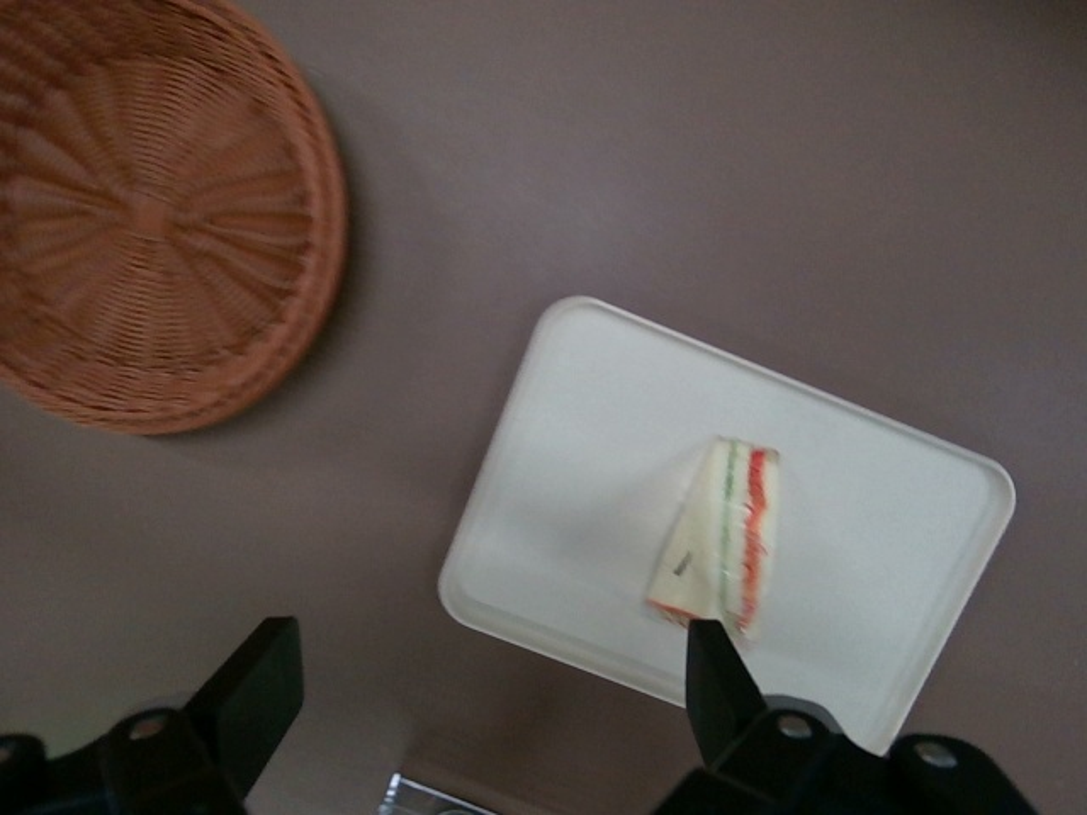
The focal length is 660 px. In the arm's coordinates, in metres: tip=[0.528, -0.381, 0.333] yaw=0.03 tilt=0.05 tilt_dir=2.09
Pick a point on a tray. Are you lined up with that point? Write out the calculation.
Tray: at (561, 508)
Where the gripper would land: (540, 433)
Offset right in the picture: about 0.014 m
Offset up in the picture: about -0.058 m
Picture right, in the arm's axes = (cos(yaw), sin(yaw)) = (cos(0.03), sin(0.03)) = (1.000, 0.030)
Picture up, in the arm's axes = (-sin(yaw), cos(yaw)) = (-0.030, 1.000)
Move = offset right * picture right + offset up * picture up = 0.014 * (1.000, 0.030) + (-0.058) * (-0.030, 1.000) = (0.016, -0.058) m
Target = tip + move = (0.528, -0.381) + (0.016, -0.058) = (0.544, -0.439) m
Distance to move = sqrt(0.016^2 + (-0.058)^2) = 0.060 m
Lined up (within 0.02 m)? 0.060 >= 0.02, so no
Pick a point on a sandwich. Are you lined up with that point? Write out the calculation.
Sandwich: at (726, 537)
Where the gripper would land: (540, 433)
Offset right in the picture: about 0.139 m
Offset up in the picture: about -0.081 m
Picture right, in the arm's axes = (cos(yaw), sin(yaw)) = (cos(0.03), sin(0.03)) = (1.000, 0.030)
Picture up, in the arm's axes = (-sin(yaw), cos(yaw)) = (-0.030, 1.000)
Move = offset right * picture right + offset up * picture up = 0.139 * (1.000, 0.030) + (-0.081) * (-0.030, 1.000) = (0.141, -0.077) m
Target = tip + move = (0.528, -0.381) + (0.141, -0.077) = (0.669, -0.458) m
Distance to move = sqrt(0.141^2 + (-0.077)^2) = 0.161 m
Lined up (within 0.02 m)? 0.161 >= 0.02, so no
